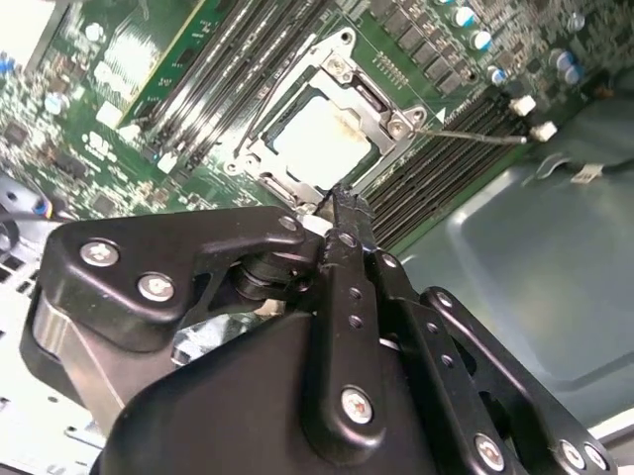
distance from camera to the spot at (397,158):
22.7 centimetres
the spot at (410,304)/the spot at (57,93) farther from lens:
the spot at (57,93)
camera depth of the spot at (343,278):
9.6 centimetres
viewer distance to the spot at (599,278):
15.5 centimetres
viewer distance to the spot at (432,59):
19.8 centimetres
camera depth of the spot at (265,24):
18.9 centimetres
